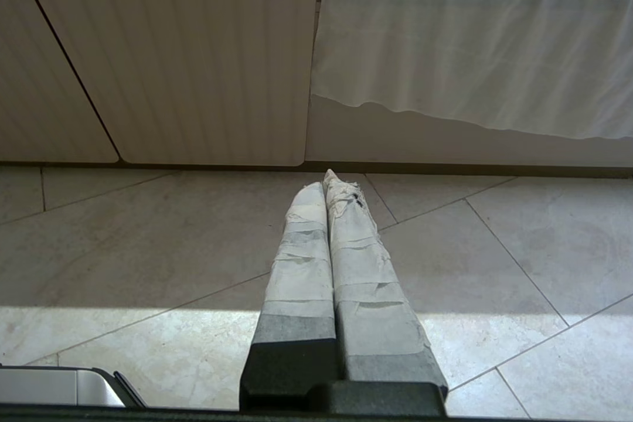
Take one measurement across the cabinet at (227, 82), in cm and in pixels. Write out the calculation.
Actual size ≈ 41.9 cm
Opposite edges: (83, 82), (309, 82)
Apparent size = 309 - 83 = 226 px
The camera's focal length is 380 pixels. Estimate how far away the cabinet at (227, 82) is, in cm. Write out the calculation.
Distance from the camera = focal length × actual size / apparent size = 380 × 41.9 / 226 = 70.5 cm
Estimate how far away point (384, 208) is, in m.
0.889
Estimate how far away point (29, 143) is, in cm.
83.0
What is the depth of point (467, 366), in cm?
69.6
